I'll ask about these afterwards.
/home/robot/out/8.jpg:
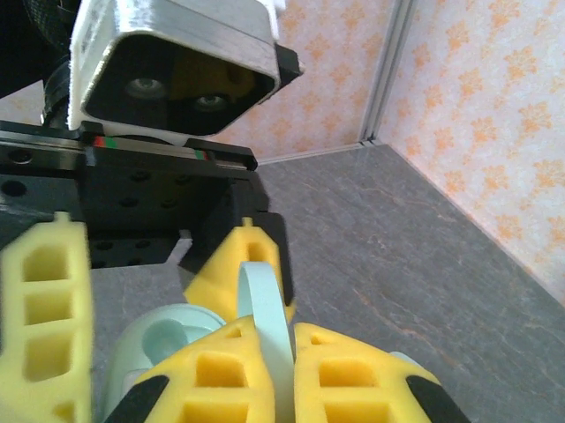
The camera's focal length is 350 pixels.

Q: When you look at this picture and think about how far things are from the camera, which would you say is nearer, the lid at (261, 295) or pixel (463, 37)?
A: lid at (261, 295)
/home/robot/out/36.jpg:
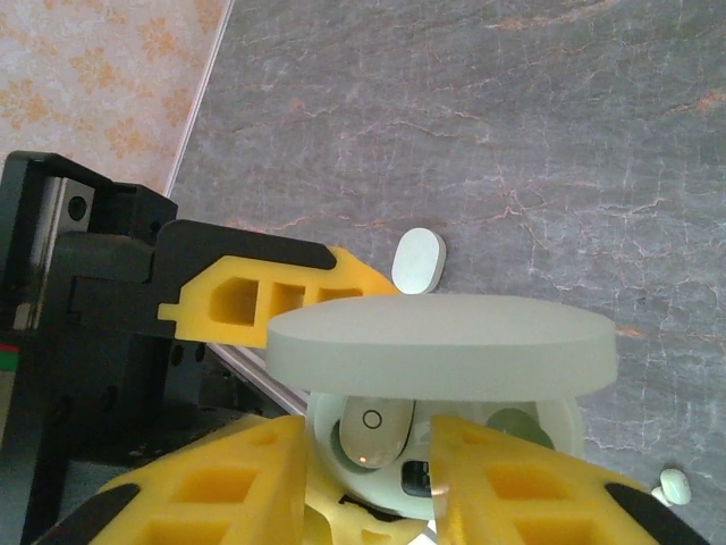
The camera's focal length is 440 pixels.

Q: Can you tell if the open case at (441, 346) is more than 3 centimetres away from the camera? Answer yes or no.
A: yes
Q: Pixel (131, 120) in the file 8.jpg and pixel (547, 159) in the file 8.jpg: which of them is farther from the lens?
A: pixel (547, 159) in the file 8.jpg
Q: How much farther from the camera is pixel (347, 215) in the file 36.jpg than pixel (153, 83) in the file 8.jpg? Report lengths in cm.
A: 37.2
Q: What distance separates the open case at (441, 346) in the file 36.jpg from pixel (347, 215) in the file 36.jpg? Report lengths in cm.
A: 40.2
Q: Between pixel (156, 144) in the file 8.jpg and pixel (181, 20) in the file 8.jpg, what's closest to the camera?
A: pixel (181, 20) in the file 8.jpg
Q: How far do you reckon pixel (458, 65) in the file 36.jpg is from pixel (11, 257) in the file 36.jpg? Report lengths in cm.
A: 39.3
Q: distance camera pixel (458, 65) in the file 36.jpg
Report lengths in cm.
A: 40.2
